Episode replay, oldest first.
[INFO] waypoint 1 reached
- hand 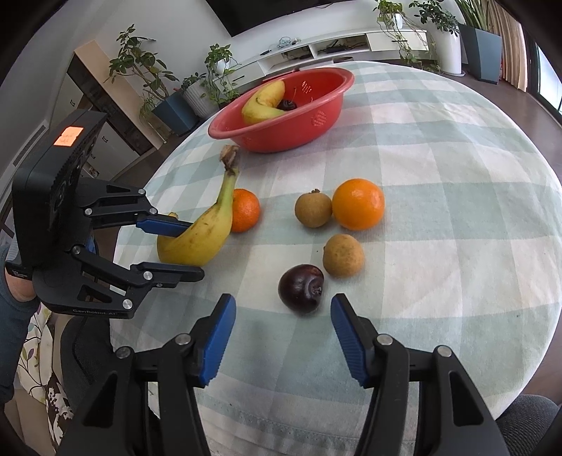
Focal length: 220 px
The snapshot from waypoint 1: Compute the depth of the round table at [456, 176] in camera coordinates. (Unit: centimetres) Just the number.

13

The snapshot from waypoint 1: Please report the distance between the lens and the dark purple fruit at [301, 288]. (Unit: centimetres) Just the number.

12

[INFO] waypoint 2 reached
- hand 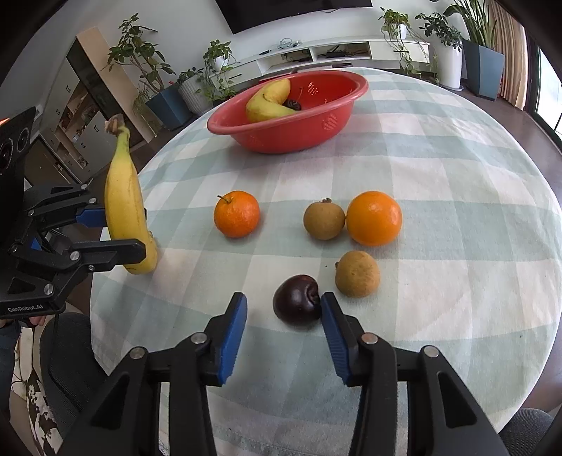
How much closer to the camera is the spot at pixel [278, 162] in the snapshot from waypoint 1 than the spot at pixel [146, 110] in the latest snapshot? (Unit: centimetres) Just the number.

179

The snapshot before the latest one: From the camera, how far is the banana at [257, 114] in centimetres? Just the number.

19

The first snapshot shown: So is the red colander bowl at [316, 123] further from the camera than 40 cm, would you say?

no

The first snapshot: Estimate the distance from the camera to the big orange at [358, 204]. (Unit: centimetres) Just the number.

13

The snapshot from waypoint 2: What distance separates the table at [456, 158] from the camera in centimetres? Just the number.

15

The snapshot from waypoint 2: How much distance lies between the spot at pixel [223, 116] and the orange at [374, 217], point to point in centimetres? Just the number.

23

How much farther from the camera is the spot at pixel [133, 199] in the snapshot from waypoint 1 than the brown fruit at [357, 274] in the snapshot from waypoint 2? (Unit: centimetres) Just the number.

5

